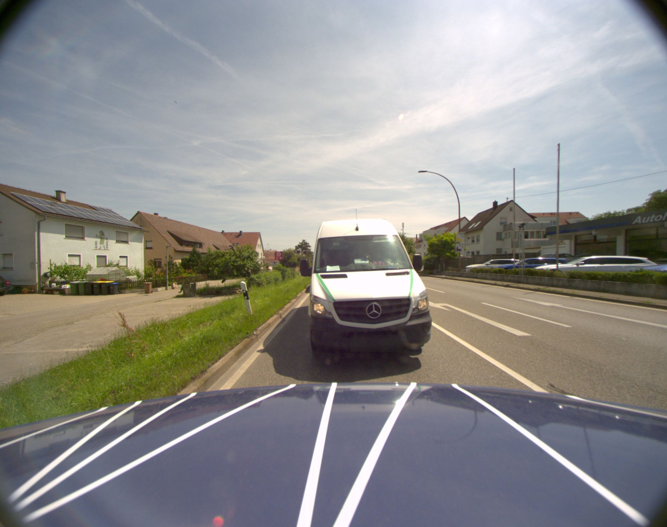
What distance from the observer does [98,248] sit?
2414 centimetres

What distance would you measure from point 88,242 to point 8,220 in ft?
16.0

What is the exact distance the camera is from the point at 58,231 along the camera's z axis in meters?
20.7

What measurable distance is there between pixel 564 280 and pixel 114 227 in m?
38.4

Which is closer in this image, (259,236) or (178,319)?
(178,319)

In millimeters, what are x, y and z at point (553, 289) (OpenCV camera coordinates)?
(10699, 1122, 11447)

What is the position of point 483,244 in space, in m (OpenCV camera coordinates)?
(26.10, -3.81, 41.10)

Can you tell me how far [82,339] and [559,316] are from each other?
14.3 m

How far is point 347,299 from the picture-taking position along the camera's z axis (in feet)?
11.2

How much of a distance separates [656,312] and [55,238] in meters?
36.4

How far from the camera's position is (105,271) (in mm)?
21429

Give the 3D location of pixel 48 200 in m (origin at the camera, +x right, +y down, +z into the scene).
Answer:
(-27.59, -6.31, 22.58)

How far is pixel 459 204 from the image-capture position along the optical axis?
2088 cm

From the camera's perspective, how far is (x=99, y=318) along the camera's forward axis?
10681 millimetres

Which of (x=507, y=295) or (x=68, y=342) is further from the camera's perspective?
(x=507, y=295)

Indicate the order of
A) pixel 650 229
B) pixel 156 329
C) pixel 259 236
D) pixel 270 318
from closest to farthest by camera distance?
1. pixel 270 318
2. pixel 156 329
3. pixel 650 229
4. pixel 259 236

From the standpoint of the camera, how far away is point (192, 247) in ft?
131

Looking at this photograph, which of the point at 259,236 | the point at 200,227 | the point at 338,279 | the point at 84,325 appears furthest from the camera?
the point at 259,236

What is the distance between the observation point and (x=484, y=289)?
12.9 m

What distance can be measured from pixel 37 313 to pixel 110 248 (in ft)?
51.8

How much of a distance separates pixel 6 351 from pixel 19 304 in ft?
47.7

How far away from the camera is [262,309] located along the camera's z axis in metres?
7.52

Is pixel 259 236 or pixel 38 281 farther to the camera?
pixel 259 236
